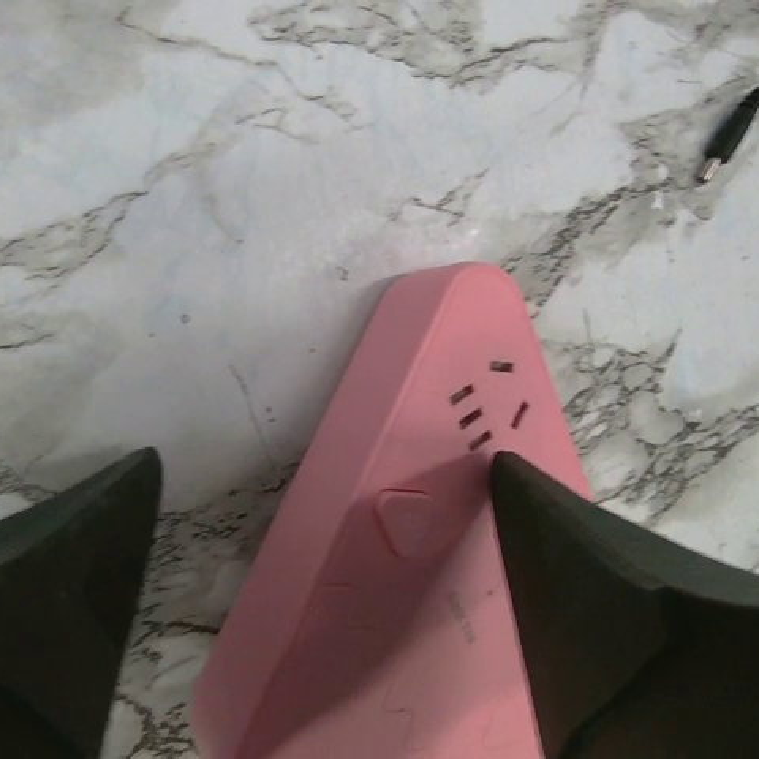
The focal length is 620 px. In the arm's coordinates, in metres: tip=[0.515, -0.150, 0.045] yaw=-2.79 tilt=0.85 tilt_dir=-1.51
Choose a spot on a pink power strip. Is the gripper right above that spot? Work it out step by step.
Pink power strip: at (367, 641)
Going straight down, the gripper lands at: (325, 465)
Offset right in the image ~ 0.005 m
Offset up in the image ~ -0.037 m
Image right, in the arm's axes = (cos(yaw), sin(yaw)) = (cos(-2.79), sin(-2.79)) = (-0.939, -0.344)
Image up, in the arm's axes = (-sin(yaw), cos(yaw)) = (0.344, -0.939)
Move = offset right * image right + offset up * image up = 0.005 * (-0.939, -0.344) + (-0.037) * (0.344, -0.939) = (-0.017, 0.033) m
Goal = tip + move = (0.515, -0.150) + (-0.017, 0.033) = (0.498, -0.117) m
Length of the move = sqrt((-0.017)**2 + 0.033**2) = 0.037 m
Lined up (within 0.02 m)? 0.037 >= 0.02, so no
